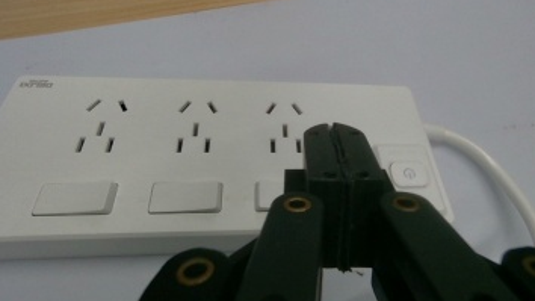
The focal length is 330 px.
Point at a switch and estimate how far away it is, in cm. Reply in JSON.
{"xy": [83, 197], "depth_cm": 13.4}
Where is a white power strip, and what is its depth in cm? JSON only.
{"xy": [130, 167], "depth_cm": 14.6}
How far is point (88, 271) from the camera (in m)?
0.14
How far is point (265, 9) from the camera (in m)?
0.27
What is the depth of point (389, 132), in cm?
17.3
